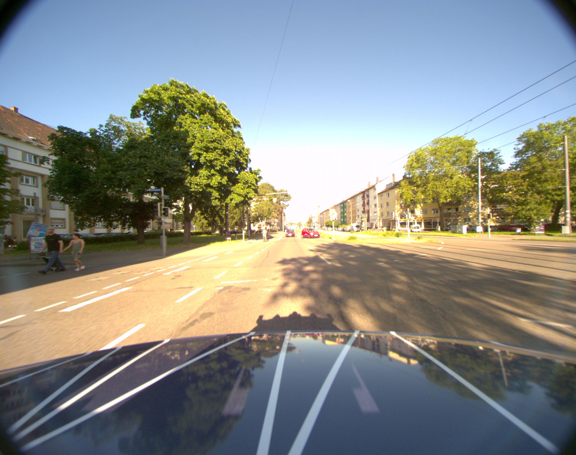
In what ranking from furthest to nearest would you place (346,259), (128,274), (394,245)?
(394,245) > (346,259) > (128,274)

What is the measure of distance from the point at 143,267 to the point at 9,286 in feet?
11.9

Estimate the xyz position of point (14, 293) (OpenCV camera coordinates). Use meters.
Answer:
(-7.77, 1.80, 5.72)

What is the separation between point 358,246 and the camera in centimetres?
1567

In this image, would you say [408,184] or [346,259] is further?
[408,184]

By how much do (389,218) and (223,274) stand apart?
62.6 meters

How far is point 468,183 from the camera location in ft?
128

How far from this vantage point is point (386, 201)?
63011 mm

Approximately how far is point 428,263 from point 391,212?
189 ft

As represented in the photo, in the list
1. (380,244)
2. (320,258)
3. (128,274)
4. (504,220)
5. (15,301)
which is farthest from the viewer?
(504,220)

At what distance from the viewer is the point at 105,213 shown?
1663 cm

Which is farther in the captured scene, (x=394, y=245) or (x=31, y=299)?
(x=394, y=245)

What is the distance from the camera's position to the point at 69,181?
14917 mm

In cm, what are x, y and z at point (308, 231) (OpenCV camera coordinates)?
(269, 21, 2879)

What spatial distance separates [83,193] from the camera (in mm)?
16251

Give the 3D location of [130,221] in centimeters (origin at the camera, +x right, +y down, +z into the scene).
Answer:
(-1647, -88, 2104)

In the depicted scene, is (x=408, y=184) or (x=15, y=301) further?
(x=408, y=184)

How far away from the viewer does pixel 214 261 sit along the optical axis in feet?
34.3

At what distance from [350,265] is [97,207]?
19.7 m

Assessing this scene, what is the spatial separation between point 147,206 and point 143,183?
10.4 metres

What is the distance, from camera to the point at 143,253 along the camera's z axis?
1351 centimetres

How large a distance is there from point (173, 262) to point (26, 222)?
38059 mm

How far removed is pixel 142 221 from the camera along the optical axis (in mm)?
21246
